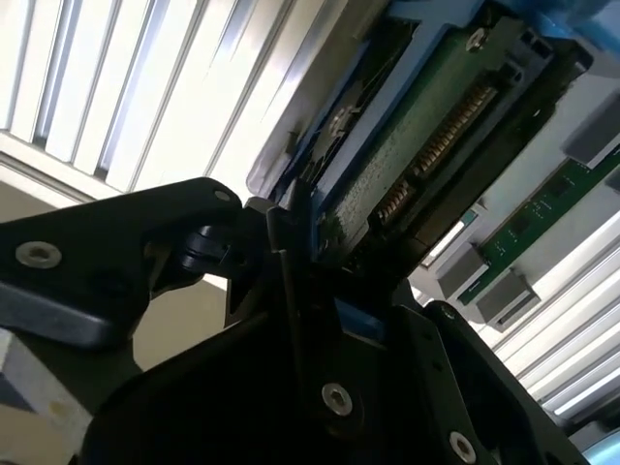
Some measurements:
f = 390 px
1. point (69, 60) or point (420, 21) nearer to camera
Point (420, 21)
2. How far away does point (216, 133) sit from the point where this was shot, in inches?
9.4 inches
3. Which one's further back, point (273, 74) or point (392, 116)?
Point (273, 74)
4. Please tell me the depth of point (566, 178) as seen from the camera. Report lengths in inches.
8.4 inches
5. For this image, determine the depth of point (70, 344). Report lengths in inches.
2.6 inches
